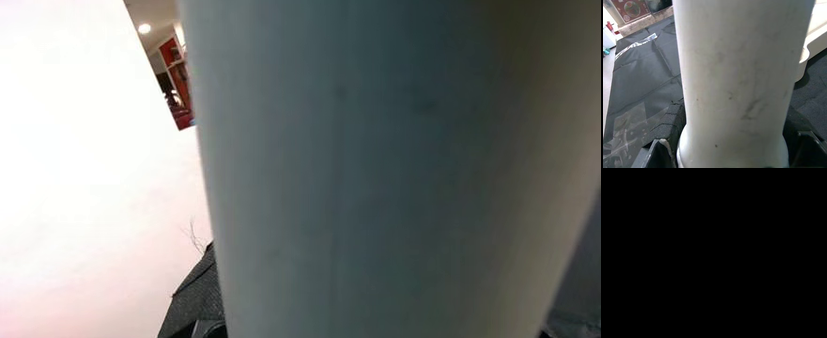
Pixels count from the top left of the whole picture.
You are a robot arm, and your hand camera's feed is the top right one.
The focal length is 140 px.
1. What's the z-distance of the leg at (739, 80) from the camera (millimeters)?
The depth is 49 mm.
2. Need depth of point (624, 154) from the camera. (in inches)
Point (624, 154) sits about 8.1 in away.
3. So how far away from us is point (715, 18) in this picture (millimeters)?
The camera is 43 mm from point (715, 18).
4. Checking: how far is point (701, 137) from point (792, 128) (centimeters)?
4.3 cm or so.
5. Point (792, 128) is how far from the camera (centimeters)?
About 6.7 cm from the camera.
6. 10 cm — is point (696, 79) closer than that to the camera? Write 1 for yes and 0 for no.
1
